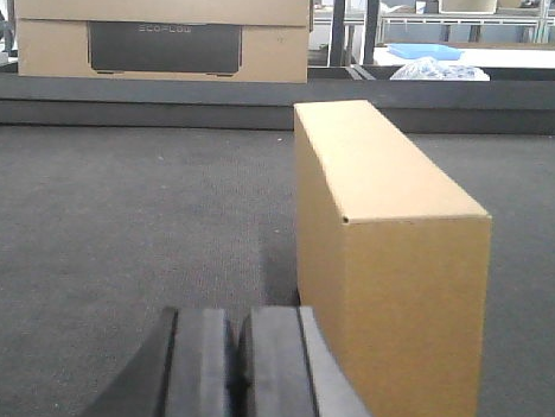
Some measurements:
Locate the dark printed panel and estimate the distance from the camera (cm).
(x=165, y=48), 91.5 centimeters
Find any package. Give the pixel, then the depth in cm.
(x=388, y=265), 22.2 centimeters
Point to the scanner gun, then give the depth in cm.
Scanner gun not visible.
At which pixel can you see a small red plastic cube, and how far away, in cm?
No small red plastic cube in view.
